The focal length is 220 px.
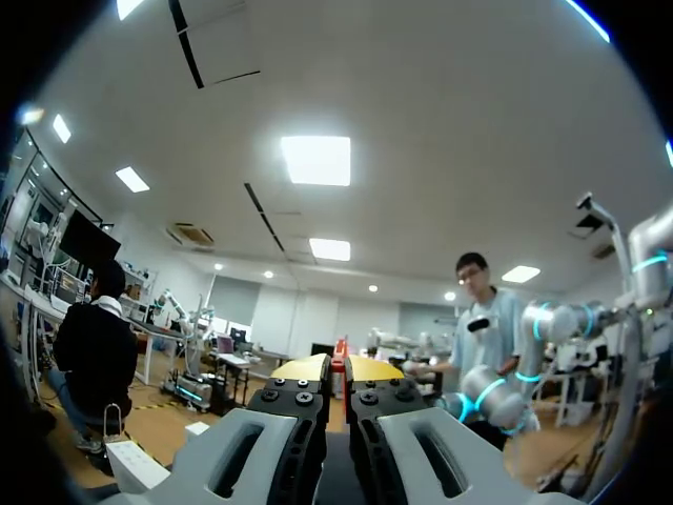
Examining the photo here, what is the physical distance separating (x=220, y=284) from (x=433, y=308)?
5539 millimetres

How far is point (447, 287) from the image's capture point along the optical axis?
4.227m

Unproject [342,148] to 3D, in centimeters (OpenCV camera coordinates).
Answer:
(0.7, -92.6, 168.7)

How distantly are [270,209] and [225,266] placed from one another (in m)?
2.876

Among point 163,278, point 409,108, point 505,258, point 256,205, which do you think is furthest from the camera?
point 163,278

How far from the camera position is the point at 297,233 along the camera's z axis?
319.5 centimetres

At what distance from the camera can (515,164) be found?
1415 mm

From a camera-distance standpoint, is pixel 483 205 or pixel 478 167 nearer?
pixel 478 167

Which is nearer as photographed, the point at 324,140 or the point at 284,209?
the point at 324,140

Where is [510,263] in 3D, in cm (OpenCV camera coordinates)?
(298.7, 5.3, 311.6)

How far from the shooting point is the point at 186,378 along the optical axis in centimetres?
191.4

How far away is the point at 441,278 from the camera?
4078 millimetres

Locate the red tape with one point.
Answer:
[339, 355]

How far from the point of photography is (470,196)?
197.4cm

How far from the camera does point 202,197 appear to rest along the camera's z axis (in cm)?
251.7

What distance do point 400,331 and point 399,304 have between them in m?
0.656

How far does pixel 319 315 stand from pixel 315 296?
45.8 centimetres

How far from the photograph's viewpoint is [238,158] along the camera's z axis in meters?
1.891
